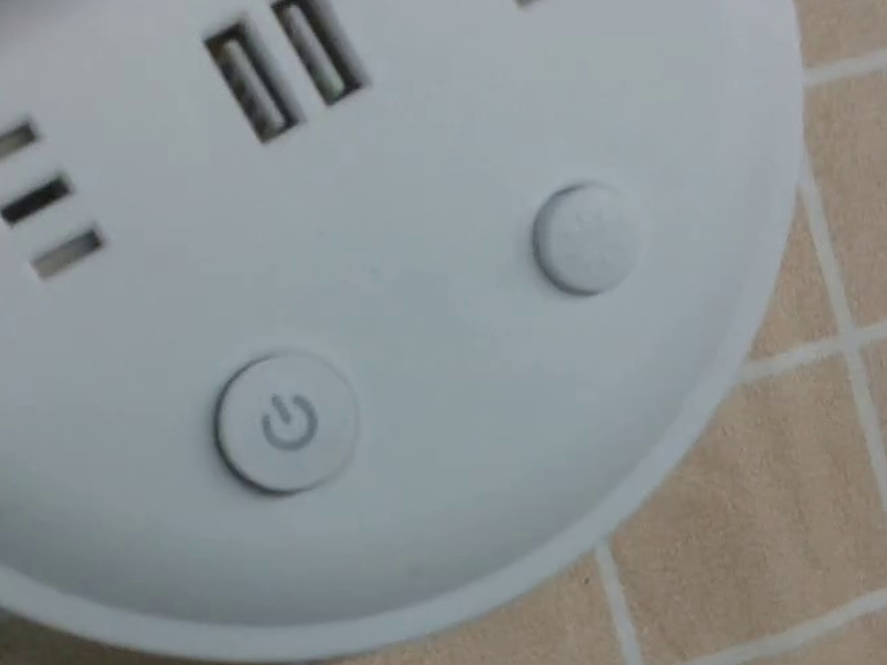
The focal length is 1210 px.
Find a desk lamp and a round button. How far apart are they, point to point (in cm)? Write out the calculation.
Desk lamp: pixel (428, 374), depth ≈ 13.5 cm
Round button: pixel (288, 424), depth ≈ 13.0 cm
Gap in the image plane ≈ 1.6 cm
Depth gap = 13.5 − 13.0 = 0.5 cm
Total distance = √(gap in the image plane² + depth gap²) = √(1.6² + 0.5²) = 1.7 cm
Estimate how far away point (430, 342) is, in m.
0.135
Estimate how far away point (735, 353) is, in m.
0.148
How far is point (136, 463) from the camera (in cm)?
12.9
